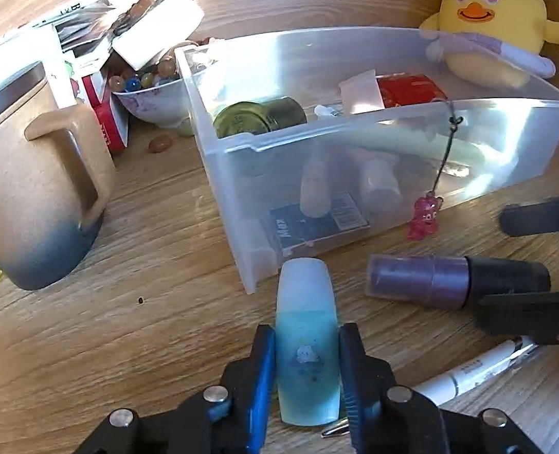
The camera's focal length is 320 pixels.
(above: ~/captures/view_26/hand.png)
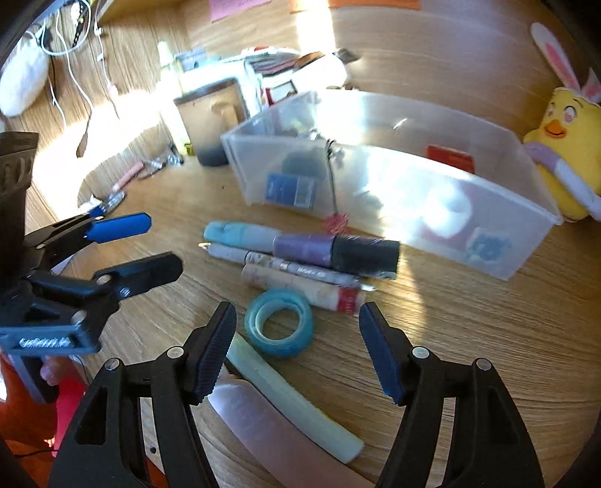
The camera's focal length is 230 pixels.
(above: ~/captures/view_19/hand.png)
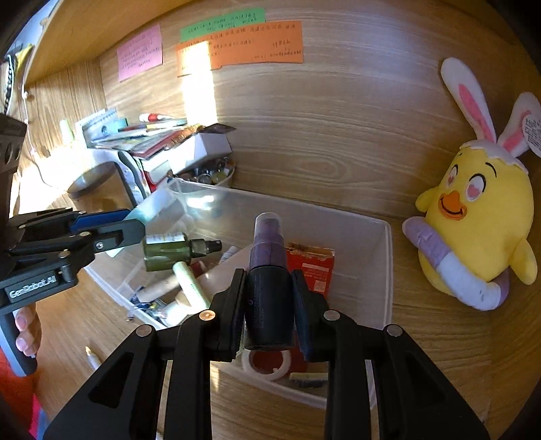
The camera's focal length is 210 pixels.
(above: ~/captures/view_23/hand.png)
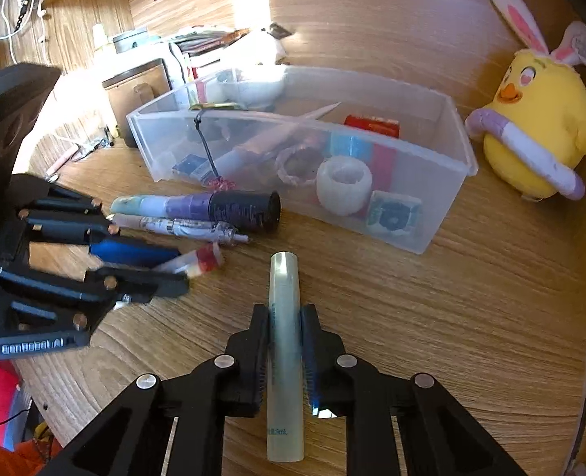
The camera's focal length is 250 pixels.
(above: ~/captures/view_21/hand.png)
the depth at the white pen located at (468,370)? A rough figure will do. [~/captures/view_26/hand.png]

About 96 mm

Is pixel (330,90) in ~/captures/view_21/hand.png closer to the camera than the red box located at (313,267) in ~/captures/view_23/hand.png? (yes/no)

No

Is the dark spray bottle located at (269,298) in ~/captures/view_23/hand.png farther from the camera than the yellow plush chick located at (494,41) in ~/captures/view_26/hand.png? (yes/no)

No

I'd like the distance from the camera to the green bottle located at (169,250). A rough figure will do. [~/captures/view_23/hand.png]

About 201 mm

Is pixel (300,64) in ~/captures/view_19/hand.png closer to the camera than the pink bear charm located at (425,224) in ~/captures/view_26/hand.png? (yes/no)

No

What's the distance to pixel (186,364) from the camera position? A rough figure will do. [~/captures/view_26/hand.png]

About 122 mm

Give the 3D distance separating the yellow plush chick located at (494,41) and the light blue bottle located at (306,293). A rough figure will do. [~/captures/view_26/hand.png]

About 333 mm

